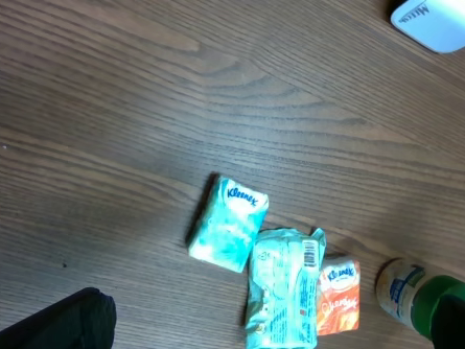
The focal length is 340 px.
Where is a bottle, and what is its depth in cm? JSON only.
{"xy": [411, 288], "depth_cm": 33.1}
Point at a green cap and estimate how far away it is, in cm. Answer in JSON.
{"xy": [443, 285], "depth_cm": 30.9}
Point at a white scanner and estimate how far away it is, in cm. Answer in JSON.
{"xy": [446, 24], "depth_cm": 33.2}
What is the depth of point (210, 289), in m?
0.327
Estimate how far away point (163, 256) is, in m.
0.309
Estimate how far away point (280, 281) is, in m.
0.324
